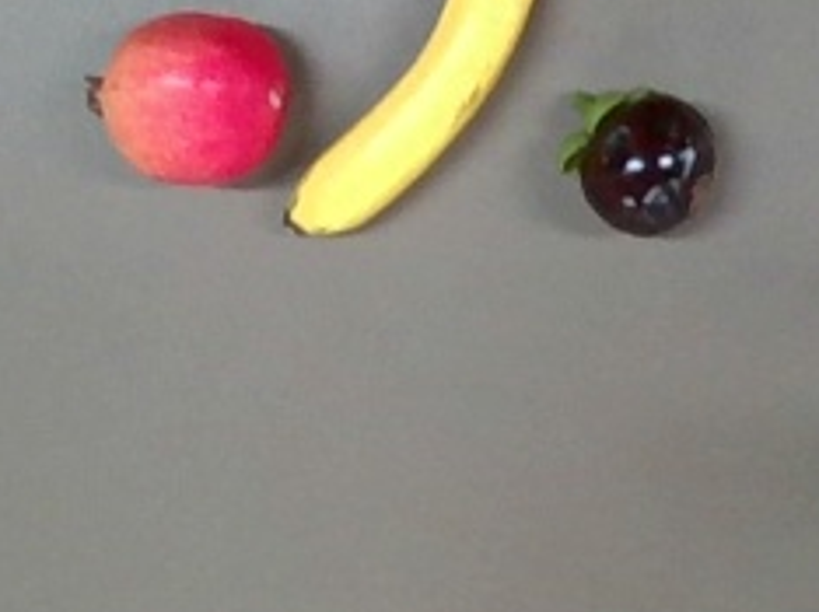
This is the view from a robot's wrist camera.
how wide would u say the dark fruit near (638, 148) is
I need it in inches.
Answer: about 2.5in
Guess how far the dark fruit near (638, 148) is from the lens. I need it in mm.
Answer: about 566mm
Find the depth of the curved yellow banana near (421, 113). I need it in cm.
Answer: about 58.6cm
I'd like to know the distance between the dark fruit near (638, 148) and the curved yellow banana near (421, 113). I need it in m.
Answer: about 0.095m
